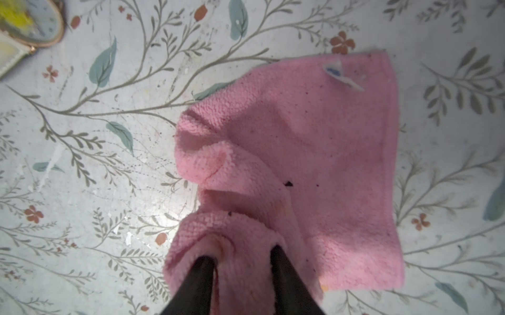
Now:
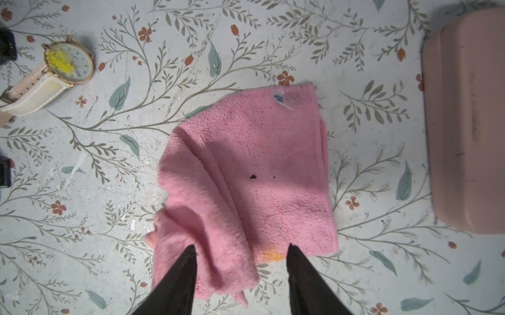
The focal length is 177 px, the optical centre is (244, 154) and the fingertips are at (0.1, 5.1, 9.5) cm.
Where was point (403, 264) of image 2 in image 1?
[479, 301]
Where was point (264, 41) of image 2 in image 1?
out of view
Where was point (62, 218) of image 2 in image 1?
[39, 227]
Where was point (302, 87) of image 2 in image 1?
[371, 57]
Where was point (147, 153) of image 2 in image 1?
[144, 147]
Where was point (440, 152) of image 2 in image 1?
out of view
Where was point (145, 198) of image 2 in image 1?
[143, 206]
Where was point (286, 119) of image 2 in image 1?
[344, 104]
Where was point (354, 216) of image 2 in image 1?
[421, 239]
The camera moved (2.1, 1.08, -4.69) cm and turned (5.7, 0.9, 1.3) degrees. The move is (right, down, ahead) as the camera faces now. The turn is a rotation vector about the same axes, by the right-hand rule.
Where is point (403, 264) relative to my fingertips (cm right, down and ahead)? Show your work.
Match in image 1: (479, 301)
Lens distortion: small
Corrected for the turn = (479, 301) rotated by (-5.7, -0.9, -1.3) degrees = (496, 324)
Parallax in x = 496 - 403 = 93 px
Pixels from centre = 496 - 244 = 252 px
Depth = (focal length · move right - pixels from centre · move ahead) / parallax = (177 · 2.1 - 252 · (-4.69)) / 93 = (371.7 - (-1181.88)) / 93 = 1553.58 / 93 = 16.7 cm
Right of the camera ≈ 15.0 cm
Down from the camera ≈ 9.7 cm
From the fingertips = (right, down, depth) - fingertips = (15.0, 9.7, 16.7) - (0.1, 5.1, 9.5) = (14.9, 4.6, 7.2) cm
Would the fingertips close on that exact spot? no
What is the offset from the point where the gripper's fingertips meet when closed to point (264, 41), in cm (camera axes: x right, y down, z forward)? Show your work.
Match in image 1: out of view, so can't triangulate
Depth ≈ 16.7 cm
Right of the camera ≈ 1.9 cm
Down from the camera ≈ -10.0 cm
From the fingertips = (right, down, depth) - fingertips = (1.9, -10.0, 16.7) - (0.1, 5.1, 9.5) = (1.8, -15.1, 7.2) cm
Would the fingertips close on that exact spot? no
